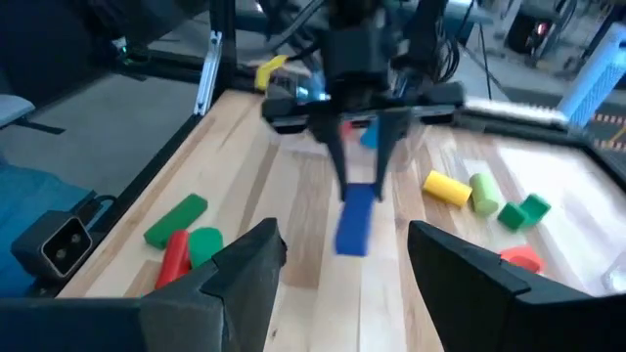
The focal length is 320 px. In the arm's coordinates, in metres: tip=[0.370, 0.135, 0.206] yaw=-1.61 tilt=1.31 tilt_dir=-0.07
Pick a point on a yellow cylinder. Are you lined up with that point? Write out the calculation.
Yellow cylinder: pixel (444, 187)
Where the gripper would land, going straight down: below the image
Offset right in the image ≈ 0.184 m
Offset up in the image ≈ 0.275 m
Image right, in the arm's axes = (cos(yaw), sin(yaw)) = (cos(-1.61), sin(-1.61)) = (-0.039, -0.999)
Image up, in the arm's axes = (-sin(yaw), cos(yaw)) = (0.999, -0.039)
Move = offset right × image right + offset up × image up = 0.184 × (-0.039, -0.999) + 0.275 × (0.999, -0.039) = (0.268, -0.195) m
Goal = tip + move = (0.370, 0.135) + (0.268, -0.195) = (0.638, -0.060) m
Distance to move = √(0.268² + (-0.195)²) = 0.331 m
Lined up (within 0.02 m)? 0.331 ≥ 0.02, so no
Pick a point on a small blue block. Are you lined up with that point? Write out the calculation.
Small blue block: pixel (353, 229)
Where the gripper would land, going straight down: below the image
Offset right in the image ≈ 0.026 m
Offset up in the image ≈ 0.098 m
Image right, in the arm's axes = (cos(yaw), sin(yaw)) = (cos(-1.61), sin(-1.61)) = (-0.039, -0.999)
Image up, in the arm's axes = (-sin(yaw), cos(yaw)) = (0.999, -0.039)
Move = offset right × image right + offset up × image up = 0.026 × (-0.039, -0.999) + 0.098 × (0.999, -0.039) = (0.097, -0.030) m
Goal = tip + move = (0.370, 0.135) + (0.097, -0.030) = (0.467, 0.105) m
Distance to move = √(0.097² + (-0.030)²) = 0.102 m
Lined up (within 0.02 m)? 0.102 ≥ 0.02, so no
